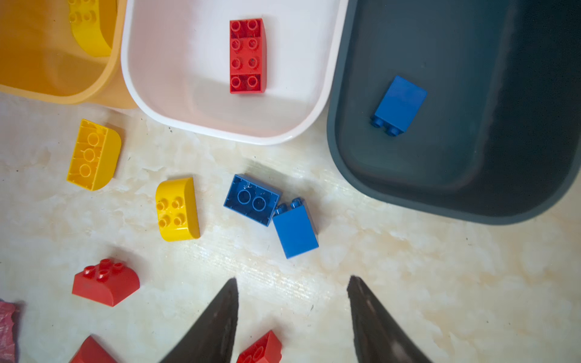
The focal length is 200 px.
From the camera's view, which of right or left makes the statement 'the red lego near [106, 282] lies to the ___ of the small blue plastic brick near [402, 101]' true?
left
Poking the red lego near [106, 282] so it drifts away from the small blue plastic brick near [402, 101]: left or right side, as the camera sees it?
right
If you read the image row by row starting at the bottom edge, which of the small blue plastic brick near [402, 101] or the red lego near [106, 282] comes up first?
the red lego
